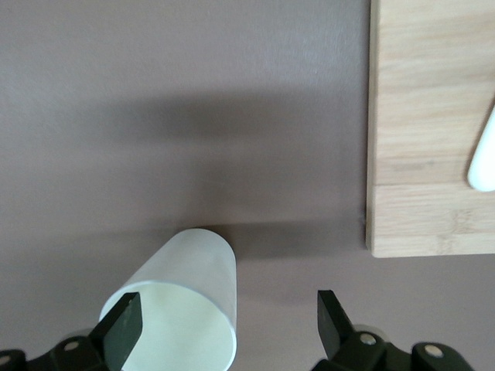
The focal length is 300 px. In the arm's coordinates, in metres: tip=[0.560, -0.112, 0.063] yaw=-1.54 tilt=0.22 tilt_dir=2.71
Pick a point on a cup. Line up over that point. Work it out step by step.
Cup: at (186, 286)
Going straight down, the gripper lands at: (229, 295)
Error right in the picture ≈ -0.020 m
Error up in the picture ≈ 0.014 m
Picture right, in the arm's axes = (cos(yaw), sin(yaw)) = (cos(-1.54), sin(-1.54)) = (0.031, -1.000)
Picture up, in the arm's axes = (-sin(yaw), cos(yaw)) = (1.000, 0.031)
Move = error right · picture right + error up · picture up = -0.020 · (0.031, -1.000) + 0.014 · (1.000, 0.031) = (0.013, 0.020) m
Goal = tip + move = (0.560, -0.112) + (0.013, 0.020) = (0.573, -0.092) m
Length of the move = √(0.013² + 0.020²) = 0.024 m
Lined up to begin with (within 0.02 m)? 0.024 ≥ 0.02, so no
